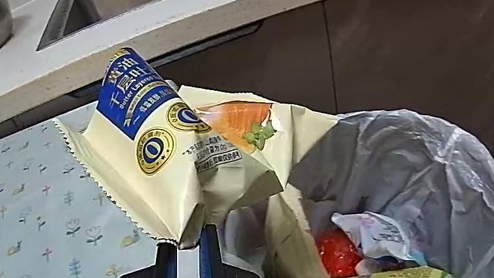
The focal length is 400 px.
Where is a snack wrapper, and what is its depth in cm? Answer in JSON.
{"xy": [156, 158], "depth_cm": 11.8}
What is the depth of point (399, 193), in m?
0.393
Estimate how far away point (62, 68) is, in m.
0.521
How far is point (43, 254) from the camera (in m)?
0.352
